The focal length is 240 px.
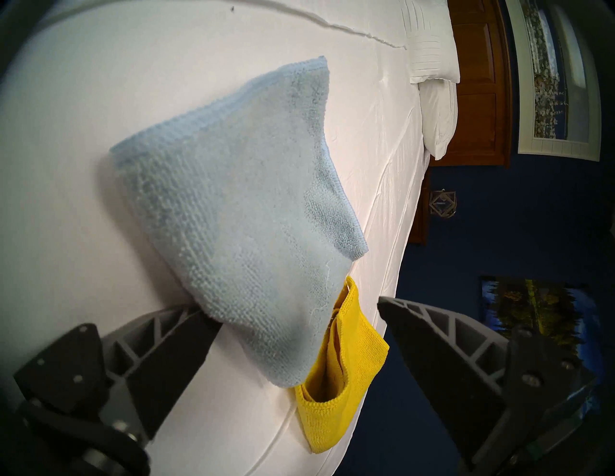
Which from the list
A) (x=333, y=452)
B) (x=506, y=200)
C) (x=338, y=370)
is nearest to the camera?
(x=338, y=370)

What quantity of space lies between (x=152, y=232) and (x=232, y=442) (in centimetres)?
13.0

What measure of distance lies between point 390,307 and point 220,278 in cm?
7.3

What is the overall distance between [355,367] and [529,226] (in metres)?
2.19

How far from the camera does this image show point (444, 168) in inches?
70.63

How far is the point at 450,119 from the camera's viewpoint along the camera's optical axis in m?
1.06

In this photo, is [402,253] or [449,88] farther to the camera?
[449,88]

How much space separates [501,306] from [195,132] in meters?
1.75

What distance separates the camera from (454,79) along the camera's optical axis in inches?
34.84

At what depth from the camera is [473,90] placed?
1.39 m

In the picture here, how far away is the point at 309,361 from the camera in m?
0.13

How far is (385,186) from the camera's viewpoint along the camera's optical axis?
0.48m

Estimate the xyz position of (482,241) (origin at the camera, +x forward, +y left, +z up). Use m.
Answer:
(1.671, -1.366, -0.039)

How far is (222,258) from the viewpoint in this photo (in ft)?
0.28

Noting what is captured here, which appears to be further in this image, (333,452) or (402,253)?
(402,253)

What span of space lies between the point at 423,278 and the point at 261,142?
1780 mm

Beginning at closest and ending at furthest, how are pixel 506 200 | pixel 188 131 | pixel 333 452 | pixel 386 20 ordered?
pixel 188 131 < pixel 333 452 < pixel 386 20 < pixel 506 200

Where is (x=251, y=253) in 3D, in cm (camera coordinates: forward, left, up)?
(9.9, 2.3, -0.7)

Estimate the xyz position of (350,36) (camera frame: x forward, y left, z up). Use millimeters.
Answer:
(268, -58, 261)

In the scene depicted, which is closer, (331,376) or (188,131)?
(188,131)

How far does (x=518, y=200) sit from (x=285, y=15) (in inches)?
87.23

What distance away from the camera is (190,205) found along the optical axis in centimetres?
7.4

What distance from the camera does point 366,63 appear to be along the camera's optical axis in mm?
341
